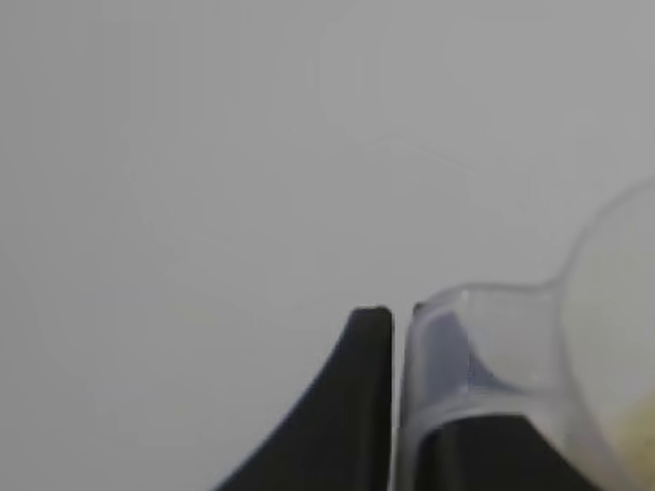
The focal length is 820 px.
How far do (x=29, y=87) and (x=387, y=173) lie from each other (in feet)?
0.712

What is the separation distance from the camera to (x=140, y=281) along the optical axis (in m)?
0.467

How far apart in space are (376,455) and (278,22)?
0.439 meters

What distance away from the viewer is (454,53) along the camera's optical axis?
0.487 meters

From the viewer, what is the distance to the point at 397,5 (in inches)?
19.43

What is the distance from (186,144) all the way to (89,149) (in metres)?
0.056

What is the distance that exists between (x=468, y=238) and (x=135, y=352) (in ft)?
0.629

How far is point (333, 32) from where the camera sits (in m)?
0.490

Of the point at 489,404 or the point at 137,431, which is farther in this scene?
the point at 137,431

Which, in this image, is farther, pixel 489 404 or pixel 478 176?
pixel 478 176

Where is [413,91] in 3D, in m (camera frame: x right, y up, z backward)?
(0.051, 0.092, -0.481)

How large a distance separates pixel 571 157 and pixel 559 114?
0.092ft

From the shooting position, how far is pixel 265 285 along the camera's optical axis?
0.459m

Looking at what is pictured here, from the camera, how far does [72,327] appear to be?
1.523 ft

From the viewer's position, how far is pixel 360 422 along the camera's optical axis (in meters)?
0.089

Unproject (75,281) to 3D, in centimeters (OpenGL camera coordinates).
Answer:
(-13.7, -1.9, -47.0)

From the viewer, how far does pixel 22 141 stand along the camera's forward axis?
49.0 cm

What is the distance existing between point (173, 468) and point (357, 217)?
0.162 metres

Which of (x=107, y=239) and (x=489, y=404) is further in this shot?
(x=107, y=239)

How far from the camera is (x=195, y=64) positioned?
0.493 meters

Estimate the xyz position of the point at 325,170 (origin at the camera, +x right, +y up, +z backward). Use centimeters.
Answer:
(-0.1, 4.3, -47.1)
